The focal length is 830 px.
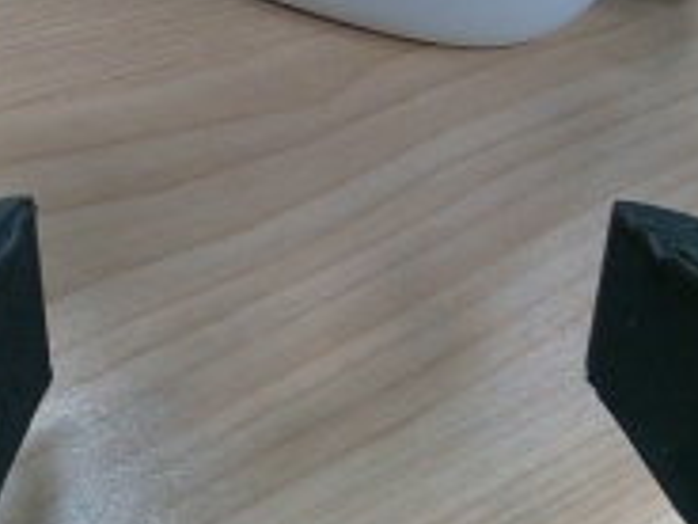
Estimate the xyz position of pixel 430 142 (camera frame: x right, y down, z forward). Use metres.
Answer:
(0.017, -0.025, 0.178)

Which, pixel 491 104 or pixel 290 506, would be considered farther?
pixel 491 104

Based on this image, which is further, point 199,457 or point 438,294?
point 438,294

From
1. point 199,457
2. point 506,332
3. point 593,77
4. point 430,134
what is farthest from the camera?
point 593,77

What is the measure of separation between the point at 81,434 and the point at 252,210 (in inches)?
2.11

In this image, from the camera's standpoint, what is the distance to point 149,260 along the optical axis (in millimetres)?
143

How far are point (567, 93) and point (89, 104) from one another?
0.111 meters

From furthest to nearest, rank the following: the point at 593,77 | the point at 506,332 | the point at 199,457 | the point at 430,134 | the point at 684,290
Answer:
the point at 593,77 → the point at 430,134 → the point at 506,332 → the point at 199,457 → the point at 684,290

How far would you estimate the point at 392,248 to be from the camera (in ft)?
0.525

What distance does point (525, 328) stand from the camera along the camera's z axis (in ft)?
0.519

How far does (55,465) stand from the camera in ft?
0.393

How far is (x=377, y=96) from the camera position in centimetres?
18.2

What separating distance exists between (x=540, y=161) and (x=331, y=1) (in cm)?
5.8

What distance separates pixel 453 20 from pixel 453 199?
0.142 feet

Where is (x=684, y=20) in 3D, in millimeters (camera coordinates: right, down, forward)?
(89, -65, 230)

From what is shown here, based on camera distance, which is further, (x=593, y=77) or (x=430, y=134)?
(x=593, y=77)

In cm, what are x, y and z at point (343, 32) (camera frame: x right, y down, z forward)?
(-0.2, -5.3, 19.0)

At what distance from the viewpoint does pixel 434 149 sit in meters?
0.178

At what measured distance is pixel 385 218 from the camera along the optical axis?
0.536 feet

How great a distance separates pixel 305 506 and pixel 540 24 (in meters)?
0.126

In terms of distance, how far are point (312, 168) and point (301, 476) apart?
63mm

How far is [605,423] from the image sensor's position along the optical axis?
0.152 meters

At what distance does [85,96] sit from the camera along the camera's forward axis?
6.25 inches
